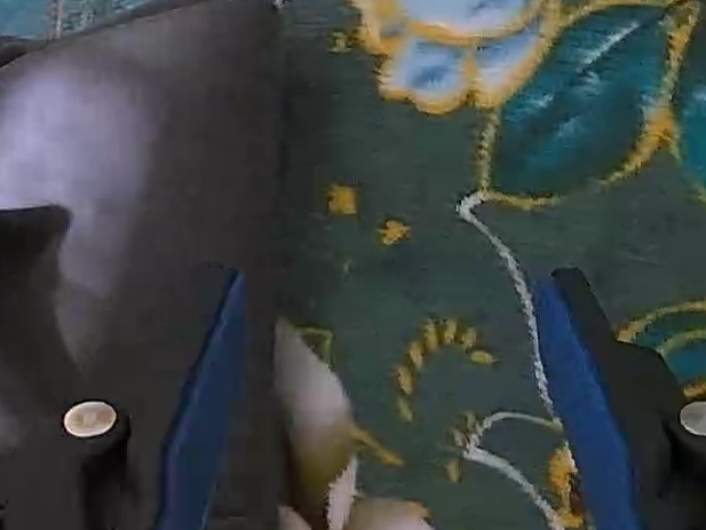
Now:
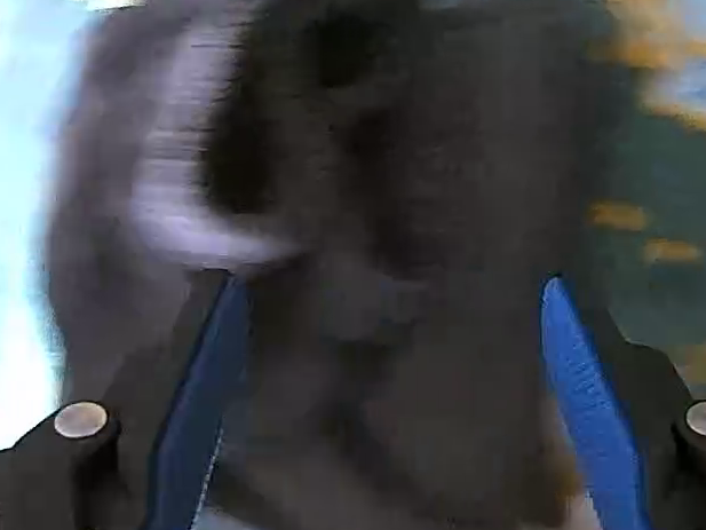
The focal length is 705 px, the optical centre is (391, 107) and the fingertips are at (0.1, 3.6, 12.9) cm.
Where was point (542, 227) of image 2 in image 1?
[249, 213]
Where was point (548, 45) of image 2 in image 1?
[252, 35]
